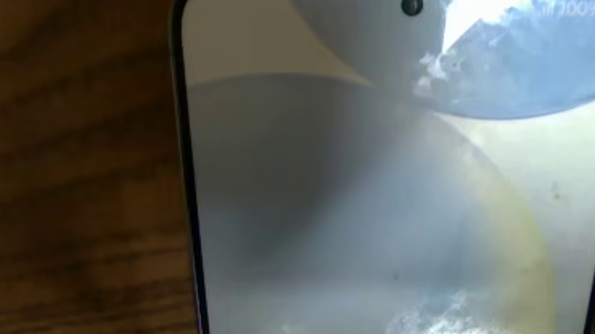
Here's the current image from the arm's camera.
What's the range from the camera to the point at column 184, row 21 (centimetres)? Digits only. 8.6
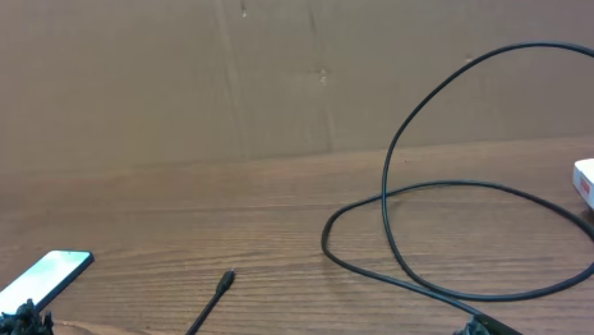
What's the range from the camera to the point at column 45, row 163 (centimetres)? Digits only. 82.7
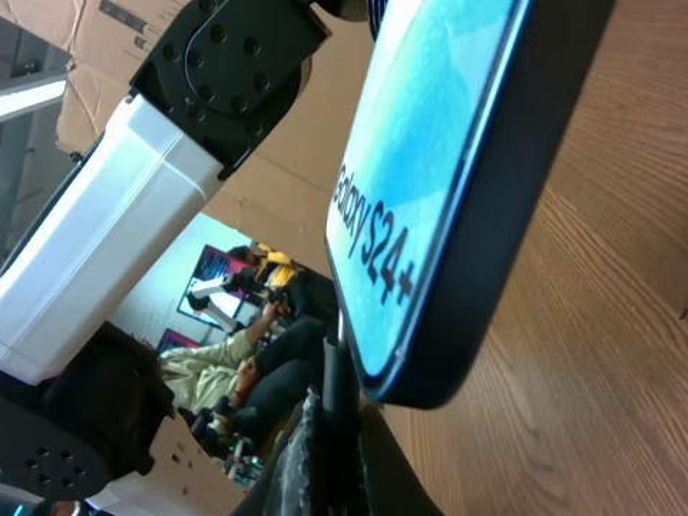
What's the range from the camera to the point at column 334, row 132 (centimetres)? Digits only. 78.0
